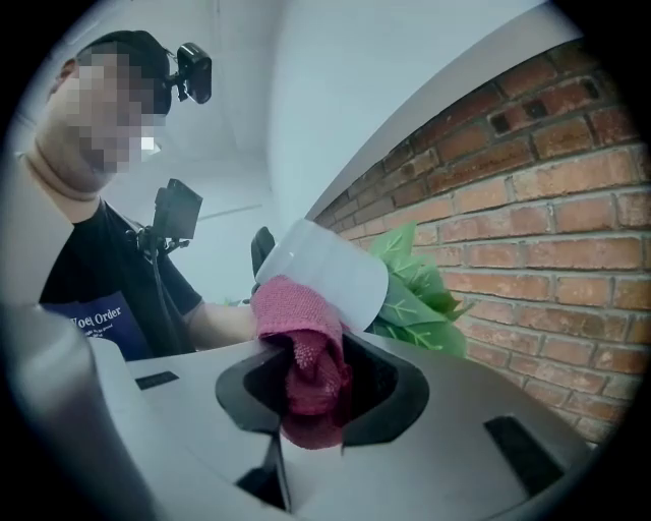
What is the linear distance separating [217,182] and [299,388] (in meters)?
3.044

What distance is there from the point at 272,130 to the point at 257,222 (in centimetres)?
141.0

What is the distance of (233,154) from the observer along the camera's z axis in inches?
85.33

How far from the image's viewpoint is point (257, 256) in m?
0.166

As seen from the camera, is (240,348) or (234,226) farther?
(234,226)

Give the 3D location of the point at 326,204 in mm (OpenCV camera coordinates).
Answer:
(6, -282, 756)

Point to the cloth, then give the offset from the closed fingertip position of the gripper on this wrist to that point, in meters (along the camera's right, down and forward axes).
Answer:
(305, 356), offset (-0.004, 0.002, -0.028)

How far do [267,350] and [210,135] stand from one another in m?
3.003

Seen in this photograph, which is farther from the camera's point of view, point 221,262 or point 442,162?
point 221,262

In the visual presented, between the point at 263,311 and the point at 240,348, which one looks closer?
the point at 240,348

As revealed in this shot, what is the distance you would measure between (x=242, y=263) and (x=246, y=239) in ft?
1.247

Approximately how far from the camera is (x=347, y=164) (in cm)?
38.3

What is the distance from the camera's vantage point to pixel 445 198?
29.4 cm

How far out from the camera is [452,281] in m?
0.323

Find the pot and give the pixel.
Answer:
(328, 270)

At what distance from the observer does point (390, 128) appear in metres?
0.248

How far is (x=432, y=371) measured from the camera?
5.1cm

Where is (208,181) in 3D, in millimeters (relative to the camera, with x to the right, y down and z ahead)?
(-1980, -1319, 2069)

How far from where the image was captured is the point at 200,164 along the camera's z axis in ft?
6.575
